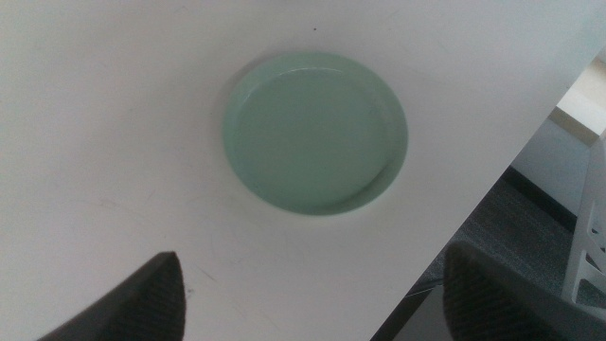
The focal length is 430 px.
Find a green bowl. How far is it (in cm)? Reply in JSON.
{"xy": [316, 135], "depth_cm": 44.0}
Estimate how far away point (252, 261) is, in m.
0.389
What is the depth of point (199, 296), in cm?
37.3
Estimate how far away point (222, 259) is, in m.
0.389
